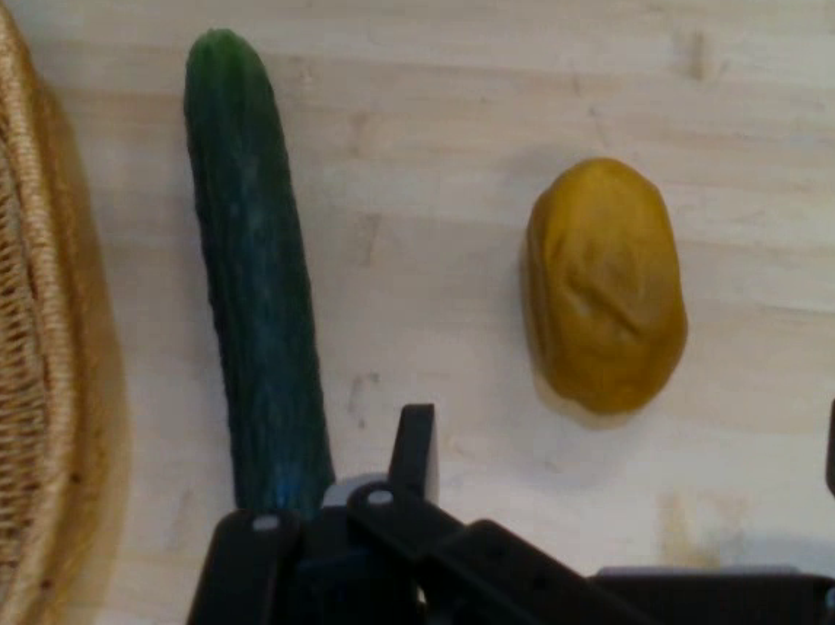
Q: What is the distance between the camera and the yellow fruit in millimetres? Just the number.
A: 318
Q: What's the yellow fruit's width in millimetres? Just the number.
A: 62
Q: how big is the yellow fruit lengthwise
Use millimetres. Just the number.
A: 97
